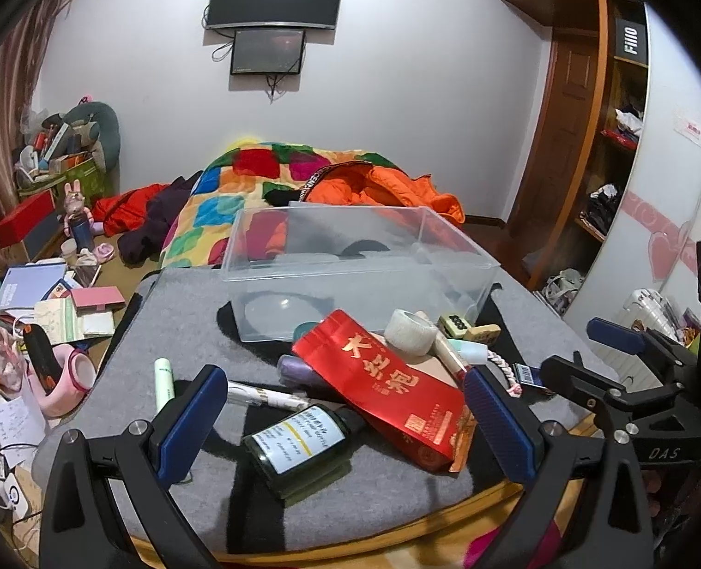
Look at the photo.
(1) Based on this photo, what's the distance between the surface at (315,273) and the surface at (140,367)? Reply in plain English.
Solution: The direct distance between the surface at (315,273) and the surface at (140,367) works out to 18.3 cm.
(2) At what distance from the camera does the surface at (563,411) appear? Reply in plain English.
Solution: The surface at (563,411) lies at roughly 19.1 cm from the camera.
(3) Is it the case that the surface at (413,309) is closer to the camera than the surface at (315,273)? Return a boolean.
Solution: false
